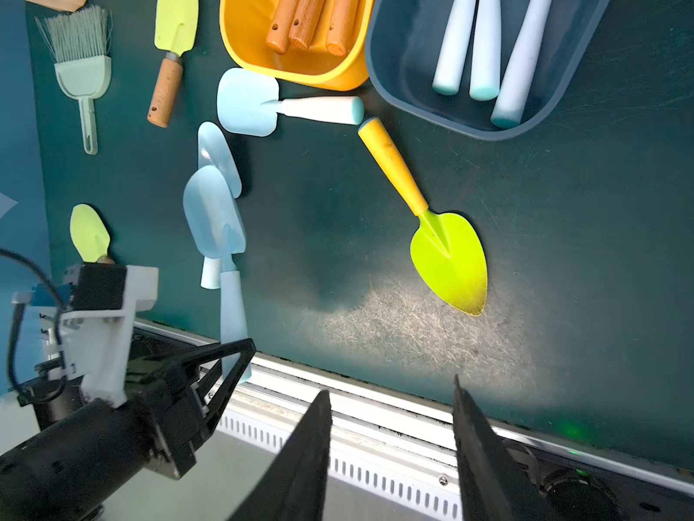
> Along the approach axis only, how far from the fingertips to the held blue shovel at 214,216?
24.1 cm
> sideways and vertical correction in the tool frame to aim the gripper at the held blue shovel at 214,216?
left: 19.7 cm, down: 3.0 cm
